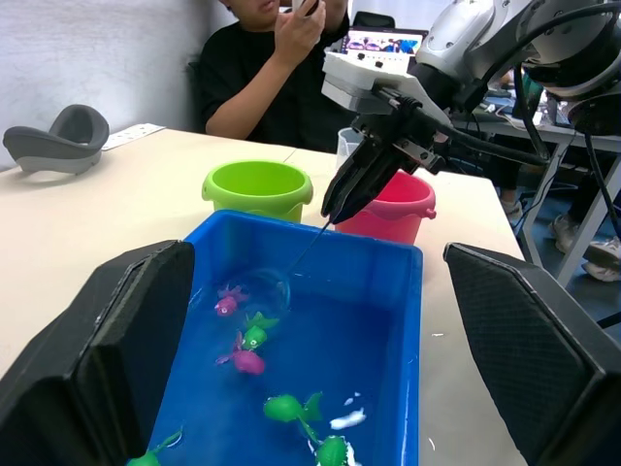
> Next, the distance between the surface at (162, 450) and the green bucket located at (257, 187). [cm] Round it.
Approximately 31 cm.
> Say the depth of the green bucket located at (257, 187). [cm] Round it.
47 cm.
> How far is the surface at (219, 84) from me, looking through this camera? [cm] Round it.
Roughly 89 cm.
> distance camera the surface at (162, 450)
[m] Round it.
0.22 m, roughly.
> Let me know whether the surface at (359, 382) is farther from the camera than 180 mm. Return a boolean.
True
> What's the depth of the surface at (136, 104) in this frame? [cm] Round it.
82 cm from the camera.
